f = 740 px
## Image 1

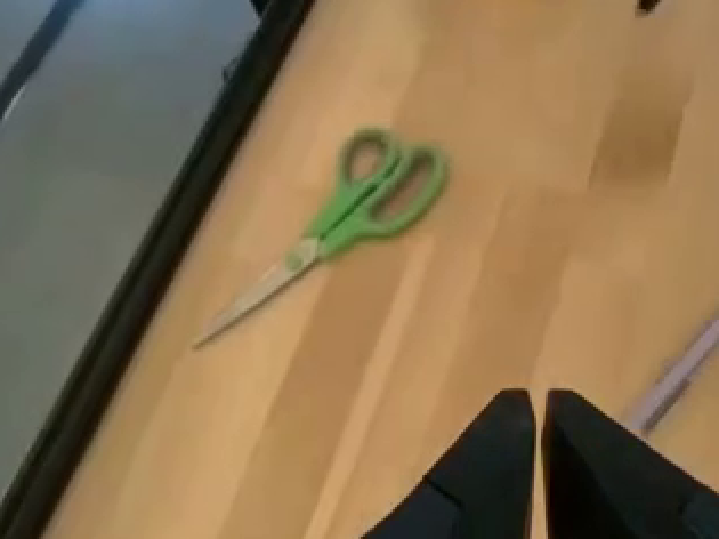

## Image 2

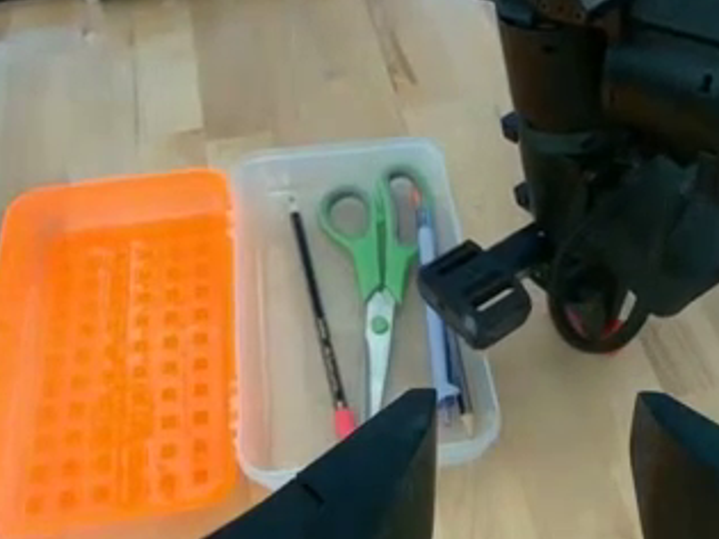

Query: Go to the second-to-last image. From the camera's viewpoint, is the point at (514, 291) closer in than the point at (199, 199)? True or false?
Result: true
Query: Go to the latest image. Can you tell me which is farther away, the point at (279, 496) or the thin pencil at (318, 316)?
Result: the thin pencil at (318, 316)
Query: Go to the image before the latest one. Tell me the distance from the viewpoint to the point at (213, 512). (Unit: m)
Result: approx. 0.419 m
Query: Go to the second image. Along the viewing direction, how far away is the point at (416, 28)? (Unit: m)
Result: approx. 0.603 m
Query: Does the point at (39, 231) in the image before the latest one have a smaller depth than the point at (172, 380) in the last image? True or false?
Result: false
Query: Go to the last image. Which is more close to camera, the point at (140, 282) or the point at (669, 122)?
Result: the point at (669, 122)
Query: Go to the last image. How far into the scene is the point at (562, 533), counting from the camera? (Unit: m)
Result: approx. 0.362 m
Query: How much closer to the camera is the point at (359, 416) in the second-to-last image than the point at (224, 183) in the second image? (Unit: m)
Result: 0.068 m
